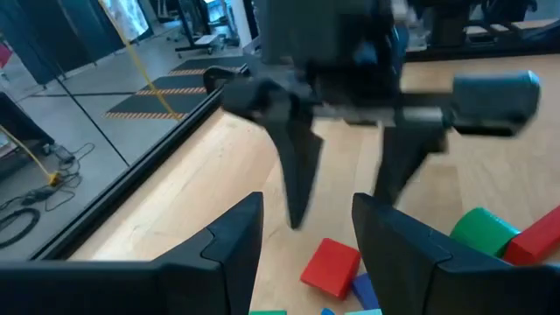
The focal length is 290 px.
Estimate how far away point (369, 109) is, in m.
0.171
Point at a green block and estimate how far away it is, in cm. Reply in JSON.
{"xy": [481, 231], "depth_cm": 19.9}
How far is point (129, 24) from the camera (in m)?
5.053
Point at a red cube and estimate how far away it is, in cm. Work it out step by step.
Position in the image: (331, 269)
Edges: (321, 289), (342, 244)
Span in pixels = sqrt((342 - 321)^2 + (289 - 244)^2) = 50 px
Physical span: about 3.6 cm
Distance = focal length * physical span / span in pixels = 290 * 3.6 / 50 = 20.9 cm
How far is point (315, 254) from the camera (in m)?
0.206
